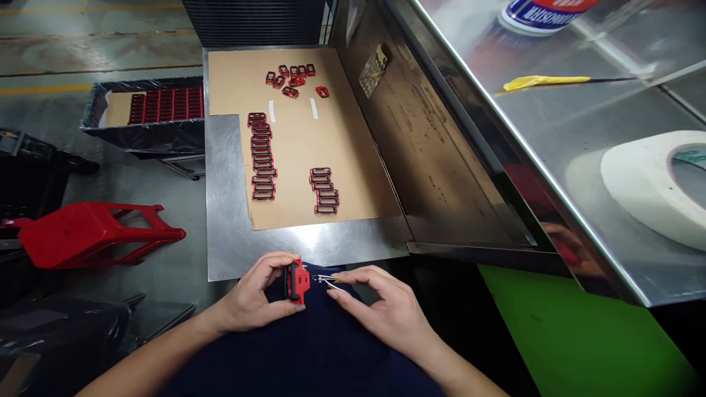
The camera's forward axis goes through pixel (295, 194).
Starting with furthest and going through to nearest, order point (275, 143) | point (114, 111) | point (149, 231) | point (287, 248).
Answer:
1. point (149, 231)
2. point (114, 111)
3. point (275, 143)
4. point (287, 248)

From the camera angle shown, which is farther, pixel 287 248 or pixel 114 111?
pixel 114 111

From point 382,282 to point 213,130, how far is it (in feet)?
2.302

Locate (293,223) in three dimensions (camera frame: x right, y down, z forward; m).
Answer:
(-0.006, 0.110, 0.502)

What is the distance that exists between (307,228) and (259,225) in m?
0.137

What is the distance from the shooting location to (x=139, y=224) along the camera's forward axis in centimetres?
140.7

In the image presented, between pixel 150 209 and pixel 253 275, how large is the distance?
140.0cm

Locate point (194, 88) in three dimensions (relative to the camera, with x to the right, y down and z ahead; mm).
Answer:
(-481, -673, 832)

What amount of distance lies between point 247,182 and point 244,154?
12.6 cm

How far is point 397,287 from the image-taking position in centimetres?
20.5

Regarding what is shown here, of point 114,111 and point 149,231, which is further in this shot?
point 149,231

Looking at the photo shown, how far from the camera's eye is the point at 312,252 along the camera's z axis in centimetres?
47.4

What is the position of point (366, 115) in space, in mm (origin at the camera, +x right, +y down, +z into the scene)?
(255, -374, 621)

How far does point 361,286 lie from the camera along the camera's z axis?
0.729 feet

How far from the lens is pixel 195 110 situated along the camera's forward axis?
0.801 m

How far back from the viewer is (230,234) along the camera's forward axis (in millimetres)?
496

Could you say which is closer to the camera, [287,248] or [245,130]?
[287,248]

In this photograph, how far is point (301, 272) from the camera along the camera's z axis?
228mm

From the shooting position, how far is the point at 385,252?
487 millimetres

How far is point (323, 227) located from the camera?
502 mm

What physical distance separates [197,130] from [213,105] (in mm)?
206

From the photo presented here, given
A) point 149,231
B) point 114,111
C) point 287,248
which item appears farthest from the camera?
point 149,231

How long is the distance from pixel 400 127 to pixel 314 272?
544 mm
